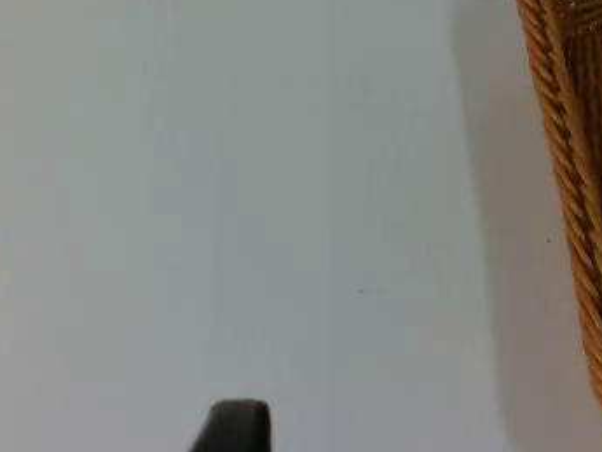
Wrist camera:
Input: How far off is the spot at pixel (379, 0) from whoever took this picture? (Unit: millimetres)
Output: About 580mm from the camera.
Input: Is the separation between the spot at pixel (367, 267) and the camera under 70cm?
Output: Yes
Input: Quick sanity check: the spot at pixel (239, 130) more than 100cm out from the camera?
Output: No
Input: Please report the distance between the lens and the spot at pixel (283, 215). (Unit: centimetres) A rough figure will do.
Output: Looks like 49cm.
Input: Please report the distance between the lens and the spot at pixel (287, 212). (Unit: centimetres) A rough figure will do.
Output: 50cm or so.
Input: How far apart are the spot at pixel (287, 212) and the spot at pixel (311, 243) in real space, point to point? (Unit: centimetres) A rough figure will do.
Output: 2cm
